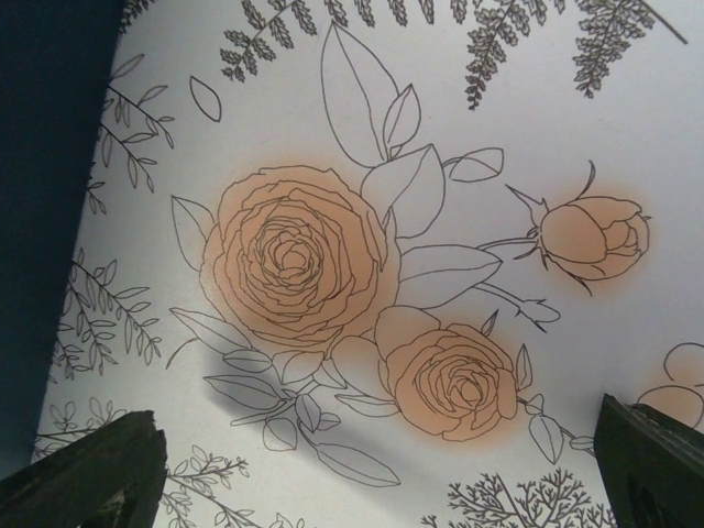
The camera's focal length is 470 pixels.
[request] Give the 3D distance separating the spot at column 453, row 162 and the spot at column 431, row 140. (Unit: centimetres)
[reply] 0.6 centimetres
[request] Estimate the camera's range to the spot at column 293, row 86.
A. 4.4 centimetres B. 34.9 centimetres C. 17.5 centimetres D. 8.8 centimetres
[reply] D
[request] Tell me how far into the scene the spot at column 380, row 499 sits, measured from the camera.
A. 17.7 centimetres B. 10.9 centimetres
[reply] B
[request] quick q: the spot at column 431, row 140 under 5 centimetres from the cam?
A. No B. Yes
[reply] A
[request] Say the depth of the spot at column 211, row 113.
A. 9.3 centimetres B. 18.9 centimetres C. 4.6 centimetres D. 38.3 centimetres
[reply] A
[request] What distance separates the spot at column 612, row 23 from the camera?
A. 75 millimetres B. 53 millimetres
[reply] A
